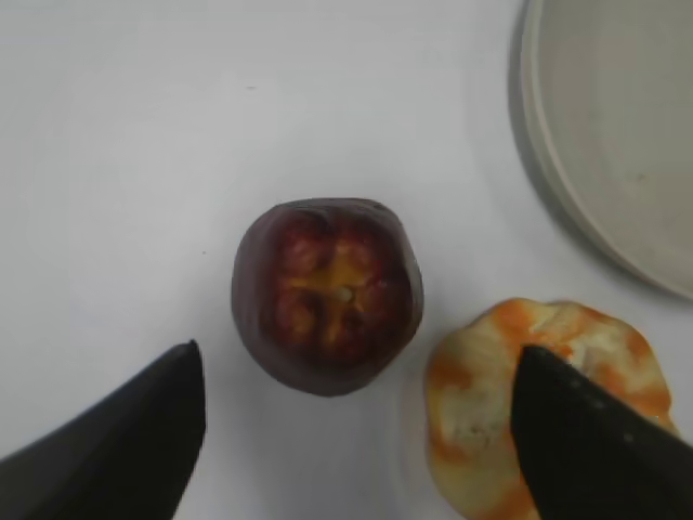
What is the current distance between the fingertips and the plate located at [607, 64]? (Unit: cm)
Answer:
approximately 23.5 cm
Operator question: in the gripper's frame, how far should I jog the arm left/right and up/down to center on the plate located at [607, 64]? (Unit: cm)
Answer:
right 12.8 cm, up 6.2 cm
